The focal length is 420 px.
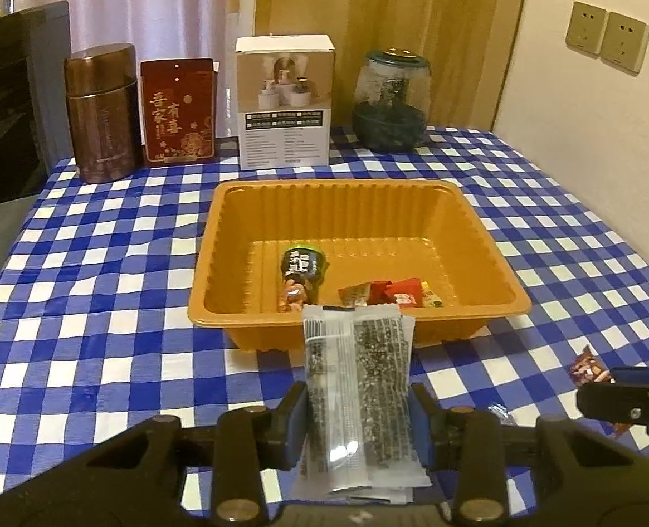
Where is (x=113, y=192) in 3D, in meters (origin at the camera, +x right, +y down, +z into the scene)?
(-0.302, -0.104, 0.536)

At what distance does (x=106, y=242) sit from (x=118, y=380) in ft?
0.68

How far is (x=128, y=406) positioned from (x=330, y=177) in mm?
418

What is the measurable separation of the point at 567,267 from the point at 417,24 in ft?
1.62

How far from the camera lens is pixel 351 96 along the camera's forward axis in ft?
2.32

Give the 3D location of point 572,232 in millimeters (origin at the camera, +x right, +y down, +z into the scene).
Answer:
(363, -51, 534)

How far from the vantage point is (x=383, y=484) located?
0.13 meters

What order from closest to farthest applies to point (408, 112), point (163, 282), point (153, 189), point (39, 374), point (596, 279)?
point (39, 374) < point (163, 282) < point (596, 279) < point (153, 189) < point (408, 112)

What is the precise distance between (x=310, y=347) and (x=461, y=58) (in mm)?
746

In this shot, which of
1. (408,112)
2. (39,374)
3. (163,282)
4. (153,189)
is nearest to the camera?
(39,374)

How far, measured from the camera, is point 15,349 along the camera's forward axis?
0.31 metres

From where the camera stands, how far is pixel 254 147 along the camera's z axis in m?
0.59

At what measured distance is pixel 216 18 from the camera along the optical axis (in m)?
1.24

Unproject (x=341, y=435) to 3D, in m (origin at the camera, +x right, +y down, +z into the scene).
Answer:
(0.005, 0.060, 0.137)

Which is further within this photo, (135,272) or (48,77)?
(48,77)

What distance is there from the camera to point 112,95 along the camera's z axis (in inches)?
19.49

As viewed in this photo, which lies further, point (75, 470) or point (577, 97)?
point (577, 97)

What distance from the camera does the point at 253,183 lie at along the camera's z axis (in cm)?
44.7

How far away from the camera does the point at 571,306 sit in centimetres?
41.0

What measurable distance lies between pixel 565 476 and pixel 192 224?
47.9 cm

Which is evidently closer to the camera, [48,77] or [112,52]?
[112,52]

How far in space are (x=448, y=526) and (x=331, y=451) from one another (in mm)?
87

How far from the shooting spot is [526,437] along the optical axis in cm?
8.5
